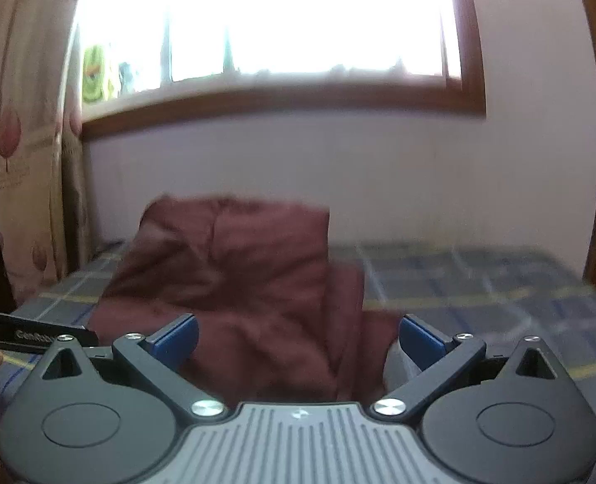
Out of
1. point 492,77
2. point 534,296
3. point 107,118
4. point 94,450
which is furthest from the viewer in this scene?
point 107,118

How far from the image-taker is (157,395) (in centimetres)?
6.1

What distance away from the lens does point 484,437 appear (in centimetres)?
4.1

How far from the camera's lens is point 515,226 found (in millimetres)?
631

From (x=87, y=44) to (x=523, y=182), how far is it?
4.736 feet

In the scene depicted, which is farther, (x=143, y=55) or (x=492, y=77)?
(x=143, y=55)

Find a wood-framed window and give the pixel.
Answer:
(302, 27)

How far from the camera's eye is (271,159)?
0.69 m

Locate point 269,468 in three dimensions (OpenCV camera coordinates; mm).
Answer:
(-5, 36, 40)

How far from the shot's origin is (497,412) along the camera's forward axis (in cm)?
4.7

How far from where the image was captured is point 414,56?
608 mm

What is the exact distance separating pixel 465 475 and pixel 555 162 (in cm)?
83.1

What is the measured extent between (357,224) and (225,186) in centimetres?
32.6

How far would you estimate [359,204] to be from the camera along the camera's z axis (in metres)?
0.69

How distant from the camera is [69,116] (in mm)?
678

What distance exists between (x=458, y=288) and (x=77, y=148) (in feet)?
3.40

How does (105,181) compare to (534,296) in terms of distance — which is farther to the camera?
(105,181)

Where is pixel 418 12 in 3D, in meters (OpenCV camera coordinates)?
(0.289, -0.565, 0.568)
